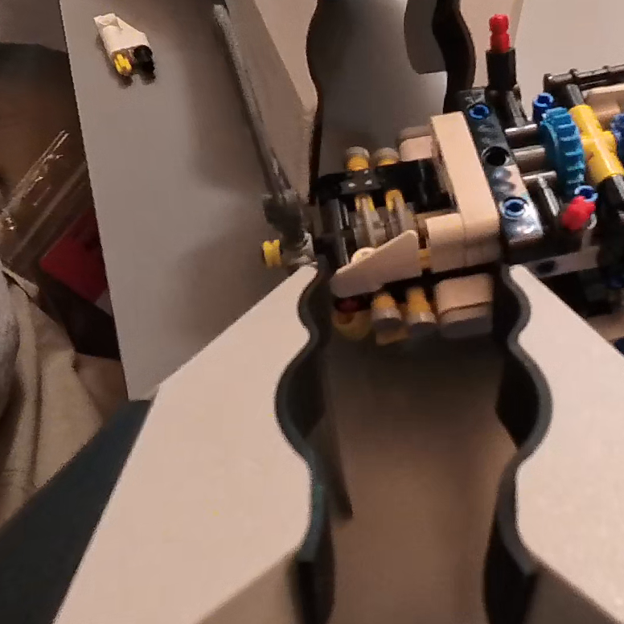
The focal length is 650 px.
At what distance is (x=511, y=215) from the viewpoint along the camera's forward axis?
13.8 cm

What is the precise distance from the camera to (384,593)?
15.5cm

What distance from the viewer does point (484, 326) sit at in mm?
150

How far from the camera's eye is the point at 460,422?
174 mm

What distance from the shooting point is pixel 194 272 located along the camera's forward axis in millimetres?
209

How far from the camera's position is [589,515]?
70mm

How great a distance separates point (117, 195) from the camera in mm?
227

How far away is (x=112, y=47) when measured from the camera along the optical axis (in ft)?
0.83
